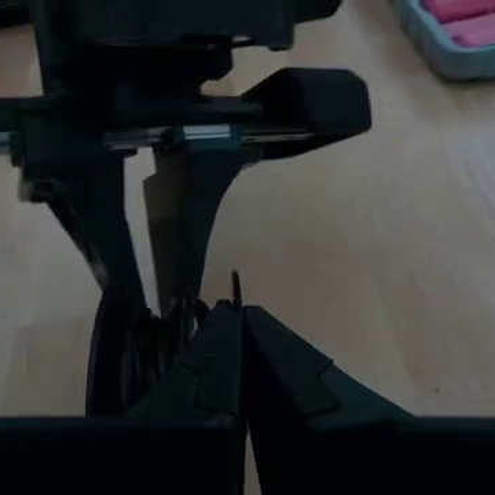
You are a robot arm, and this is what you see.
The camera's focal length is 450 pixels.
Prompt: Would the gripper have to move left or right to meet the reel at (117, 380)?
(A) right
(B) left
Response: B

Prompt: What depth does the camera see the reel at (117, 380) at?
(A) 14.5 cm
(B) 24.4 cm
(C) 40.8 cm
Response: A

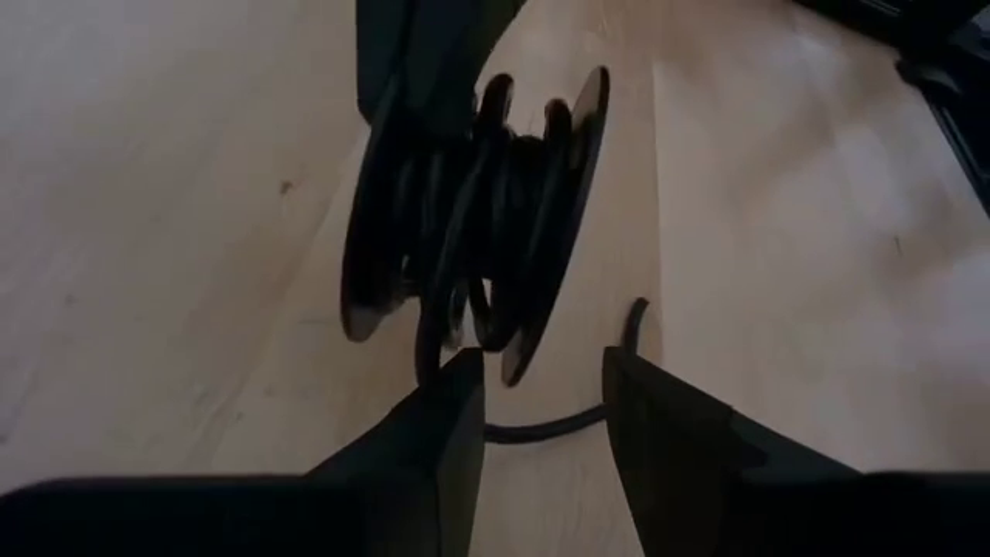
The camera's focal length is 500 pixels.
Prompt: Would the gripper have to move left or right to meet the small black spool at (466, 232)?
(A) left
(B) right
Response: A

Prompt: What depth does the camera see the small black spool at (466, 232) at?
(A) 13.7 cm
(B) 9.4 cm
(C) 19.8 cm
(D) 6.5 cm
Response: B

